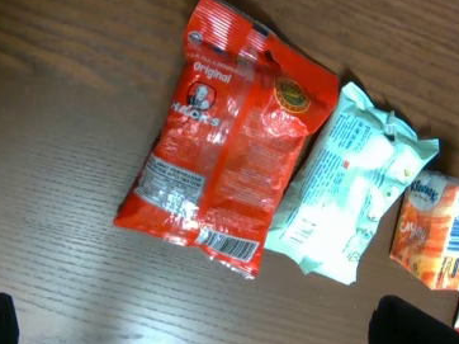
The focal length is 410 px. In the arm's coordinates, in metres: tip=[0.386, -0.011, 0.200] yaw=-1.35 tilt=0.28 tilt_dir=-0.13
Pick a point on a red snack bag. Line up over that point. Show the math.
Red snack bag: pixel (256, 94)
Spot straight below the gripper: (161, 171)
Error right in the picture ≈ 0.058 m
Error up in the picture ≈ 0.049 m
Picture right, in the arm's axes = (cos(yaw), sin(yaw)) = (cos(-1.35), sin(-1.35)) = (0.219, -0.976)
Picture up, in the arm's axes = (-sin(yaw), cos(yaw)) = (0.976, 0.219)
Move = error right * picture right + error up * picture up = 0.058 * (0.219, -0.976) + 0.049 * (0.976, 0.219) = (0.061, -0.046) m
Goal = tip + move = (0.386, -0.011) + (0.061, -0.046) = (0.447, -0.057) m
Distance to move = sqrt(0.061^2 + (-0.046)^2) = 0.076 m
Lined up to begin with (within 0.02 m)? 0.076 >= 0.02, so no
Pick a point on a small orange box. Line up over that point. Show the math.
Small orange box: pixel (445, 202)
Spot straight below the gripper: (161, 171)
Error right in the picture ≈ 0.187 m
Error up in the picture ≈ -0.018 m
Picture right, in the arm's axes = (cos(yaw), sin(yaw)) = (cos(-1.35), sin(-1.35)) = (0.219, -0.976)
Picture up, in the arm's axes = (-sin(yaw), cos(yaw)) = (0.976, 0.219)
Move = error right * picture right + error up * picture up = 0.187 * (0.219, -0.976) + (-0.018) * (0.976, 0.219) = (0.023, -0.186) m
Goal = tip + move = (0.386, -0.011) + (0.023, -0.186) = (0.409, -0.197) m
Distance to move = sqrt(0.023^2 + (-0.186)^2) = 0.187 m
Lined up to begin with (within 0.02 m)? 0.187 >= 0.02, so no
